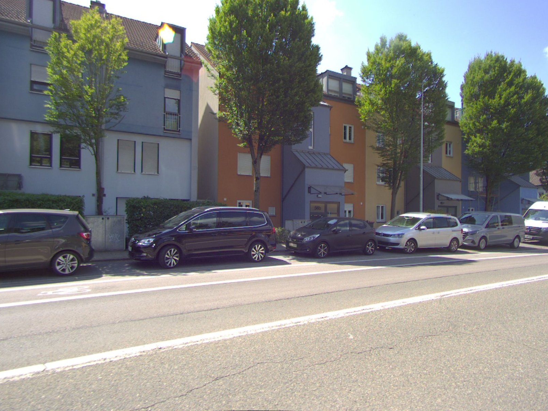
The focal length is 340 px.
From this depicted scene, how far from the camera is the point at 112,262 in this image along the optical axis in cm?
979

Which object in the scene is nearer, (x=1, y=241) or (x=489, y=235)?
(x=1, y=241)

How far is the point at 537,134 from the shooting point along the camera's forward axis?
1013 inches

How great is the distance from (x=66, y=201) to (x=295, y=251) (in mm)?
8347

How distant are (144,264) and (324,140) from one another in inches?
595

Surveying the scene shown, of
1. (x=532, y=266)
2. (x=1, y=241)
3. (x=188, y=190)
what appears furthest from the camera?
(x=188, y=190)

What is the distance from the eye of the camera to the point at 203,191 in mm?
21109

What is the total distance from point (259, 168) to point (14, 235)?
14321 millimetres

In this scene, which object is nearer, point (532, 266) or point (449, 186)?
point (532, 266)

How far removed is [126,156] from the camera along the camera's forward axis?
16125 mm

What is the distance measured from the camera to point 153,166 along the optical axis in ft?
54.9

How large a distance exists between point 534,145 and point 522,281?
24147 mm

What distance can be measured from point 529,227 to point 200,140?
21.4 metres

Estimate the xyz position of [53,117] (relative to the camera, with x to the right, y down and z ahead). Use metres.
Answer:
(-7.88, -3.00, 11.70)

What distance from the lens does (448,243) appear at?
16.3 metres

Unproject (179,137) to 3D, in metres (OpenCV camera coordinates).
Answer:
(-4.93, -3.41, 17.37)

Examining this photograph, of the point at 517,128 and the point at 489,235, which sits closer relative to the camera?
the point at 489,235

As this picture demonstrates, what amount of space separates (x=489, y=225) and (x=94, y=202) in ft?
65.2

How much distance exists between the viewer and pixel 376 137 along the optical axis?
21588mm

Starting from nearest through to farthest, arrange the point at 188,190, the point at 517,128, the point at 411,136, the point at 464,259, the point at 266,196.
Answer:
the point at 464,259 → the point at 188,190 → the point at 266,196 → the point at 411,136 → the point at 517,128

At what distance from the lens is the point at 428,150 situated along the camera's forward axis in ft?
74.5

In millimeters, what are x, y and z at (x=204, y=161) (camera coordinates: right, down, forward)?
(-4404, -2638, 21026)

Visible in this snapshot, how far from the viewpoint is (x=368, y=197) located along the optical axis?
25151 millimetres
